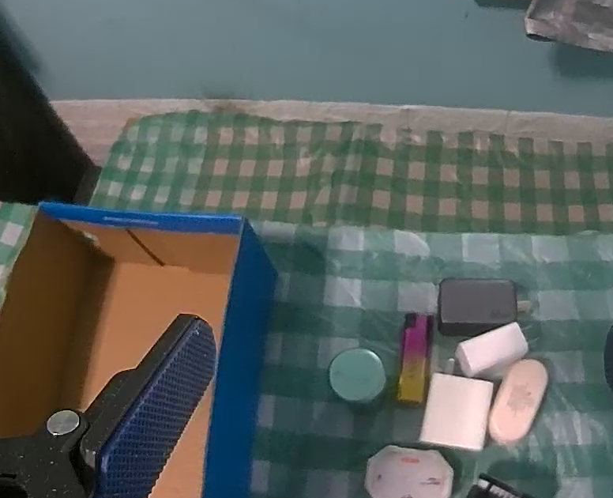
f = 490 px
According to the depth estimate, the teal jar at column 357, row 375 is 35.7 cm from the camera.
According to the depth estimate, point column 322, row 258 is 47.4 cm from the camera.
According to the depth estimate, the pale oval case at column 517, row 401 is 35.4 cm from the camera.
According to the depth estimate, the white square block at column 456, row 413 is 36.1 cm from the camera.
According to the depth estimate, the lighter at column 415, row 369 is 40.2 cm from the camera.
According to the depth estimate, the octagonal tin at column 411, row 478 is 35.1 cm from the camera.
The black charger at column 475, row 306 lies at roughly 38.5 cm from the camera.
